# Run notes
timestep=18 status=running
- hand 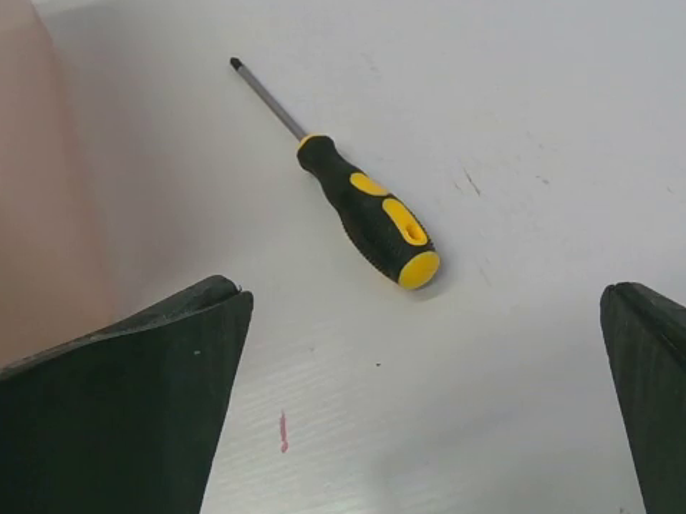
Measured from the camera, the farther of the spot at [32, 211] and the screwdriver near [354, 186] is the screwdriver near [354, 186].
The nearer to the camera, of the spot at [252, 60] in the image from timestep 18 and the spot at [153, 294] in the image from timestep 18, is the spot at [153, 294] in the image from timestep 18.
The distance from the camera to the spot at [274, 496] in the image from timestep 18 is twenty-four centimetres.
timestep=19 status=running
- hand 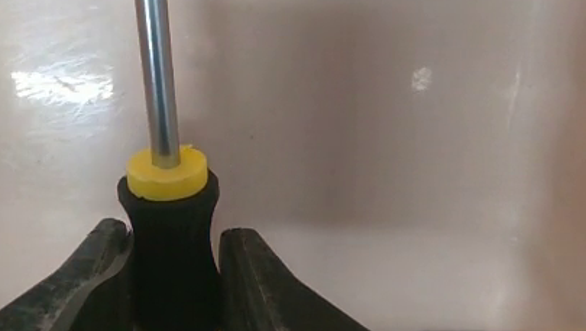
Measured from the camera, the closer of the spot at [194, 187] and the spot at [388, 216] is the spot at [194, 187].
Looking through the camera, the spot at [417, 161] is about seventeen centimetres away.
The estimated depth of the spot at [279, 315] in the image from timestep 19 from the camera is nine centimetres.
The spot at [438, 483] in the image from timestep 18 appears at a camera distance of twenty-three centimetres.
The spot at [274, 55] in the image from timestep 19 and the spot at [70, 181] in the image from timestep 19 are seven centimetres apart.
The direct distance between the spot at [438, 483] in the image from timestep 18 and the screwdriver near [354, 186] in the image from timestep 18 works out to thirteen centimetres.
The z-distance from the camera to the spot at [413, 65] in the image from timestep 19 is sixteen centimetres.
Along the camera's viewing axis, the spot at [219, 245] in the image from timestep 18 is thirty centimetres out.
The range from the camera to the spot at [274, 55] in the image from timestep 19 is fifteen centimetres.
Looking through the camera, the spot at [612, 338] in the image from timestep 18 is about fourteen centimetres away.
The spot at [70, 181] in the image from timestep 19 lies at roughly seventeen centimetres from the camera.
